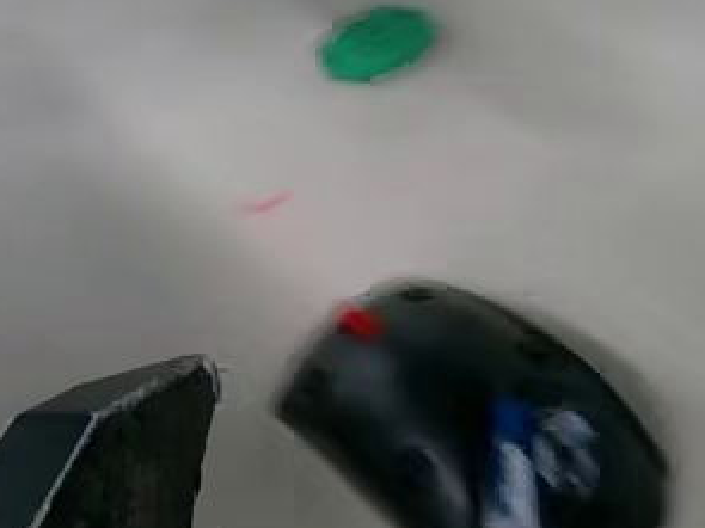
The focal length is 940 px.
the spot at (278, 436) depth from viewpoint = 25.8 centimetres
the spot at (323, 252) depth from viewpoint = 30.6 centimetres
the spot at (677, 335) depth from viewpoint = 23.6 centimetres
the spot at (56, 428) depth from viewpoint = 7.3 centimetres
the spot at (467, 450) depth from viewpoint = 20.6 centimetres
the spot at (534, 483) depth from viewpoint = 19.8 centimetres
